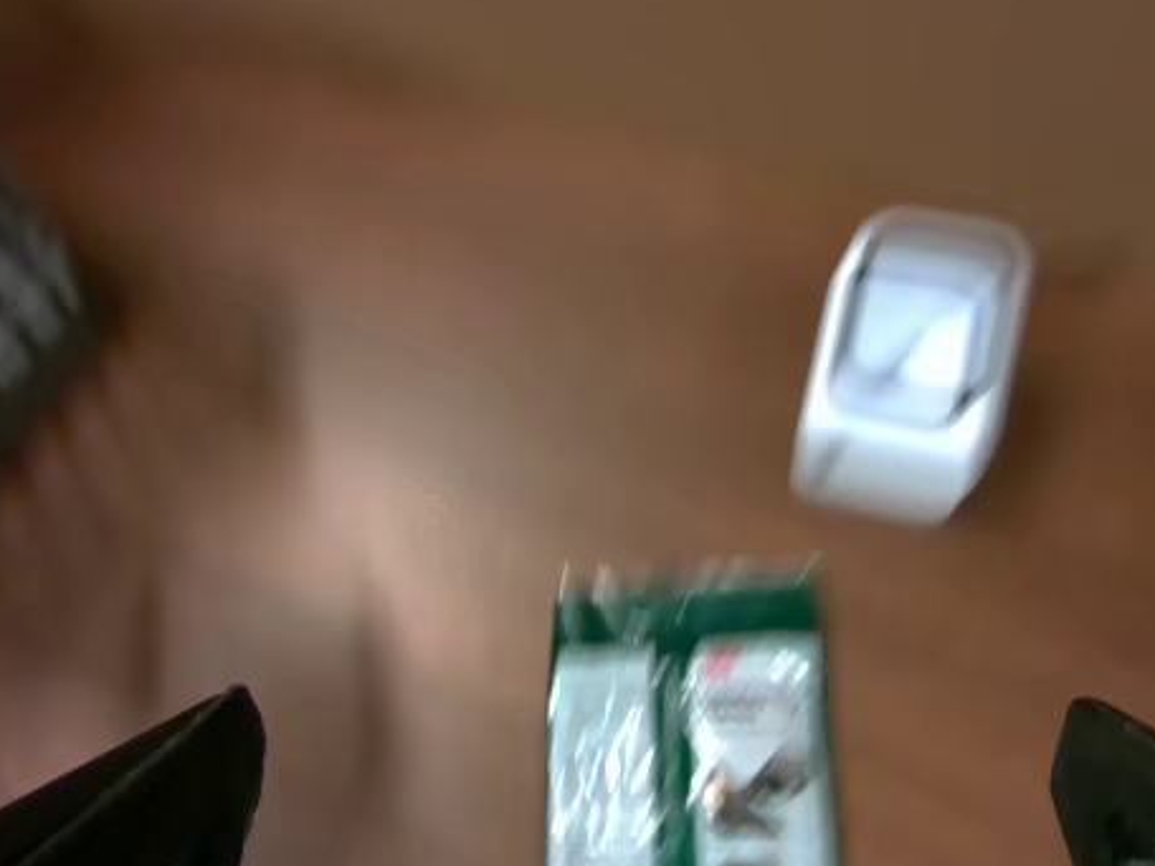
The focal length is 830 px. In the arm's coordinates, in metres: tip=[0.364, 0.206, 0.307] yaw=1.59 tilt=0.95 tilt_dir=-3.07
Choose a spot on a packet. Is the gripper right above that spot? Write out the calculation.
Packet: at (692, 768)
Going straight down, the gripper lands at: (706, 861)
Error right in the image ≈ -0.006 m
Error up in the image ≈ 0.040 m
Image right, in the arm's axes = (cos(yaw), sin(yaw)) = (cos(1.59), sin(1.59)) = (-0.019, 1.000)
Image up, in the arm's axes = (-sin(yaw), cos(yaw)) = (-1.000, -0.019)
Move = error right × image right + error up × image up = -0.006 × (-0.019, 1.000) + 0.040 × (-1.000, -0.019) = (-0.040, -0.007) m
Goal = tip + move = (0.364, 0.206) + (-0.040, -0.007) = (0.324, 0.199) m
Length of the move = √((-0.040)² + (-0.007)²) = 0.041 m
Lined up (within 0.02 m)? 0.041 ≥ 0.02, so no
